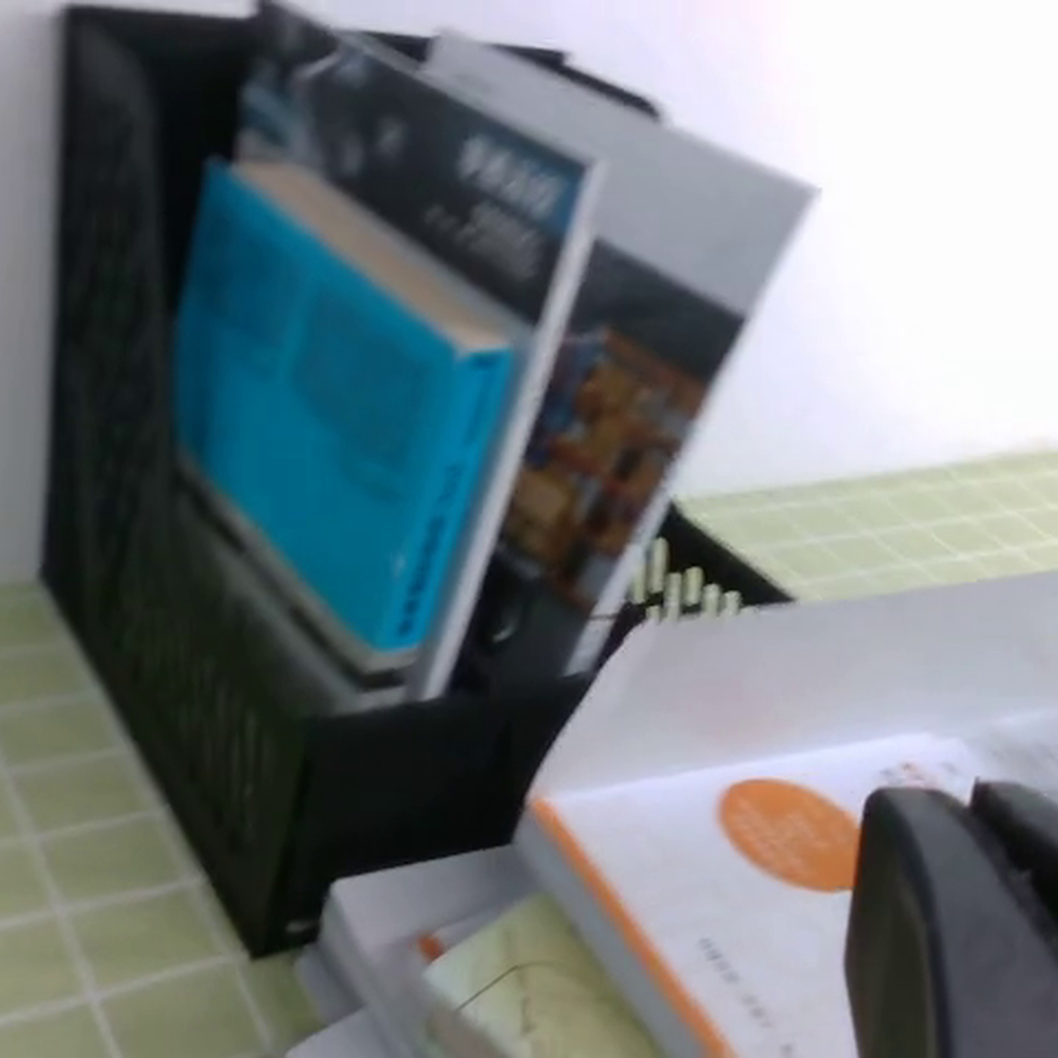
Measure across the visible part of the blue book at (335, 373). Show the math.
Actual span ≈ 13.5 cm
Opposite edges: (283, 591), (373, 216)
Apparent span = √((373 - 283)² + (591 - 216)²) = 386 px
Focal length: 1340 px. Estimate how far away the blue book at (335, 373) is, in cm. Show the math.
Distance = focal length × actual span / apparent span = 1340 × 13.5 / 386 = 46.9 cm
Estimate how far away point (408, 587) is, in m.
0.424
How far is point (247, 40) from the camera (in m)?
0.548
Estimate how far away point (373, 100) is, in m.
0.468
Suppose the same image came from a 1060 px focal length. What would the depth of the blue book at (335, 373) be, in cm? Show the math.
Distance = focal length × actual span / apparent span = 1060 × 13.5 / 386 = 37.1 cm
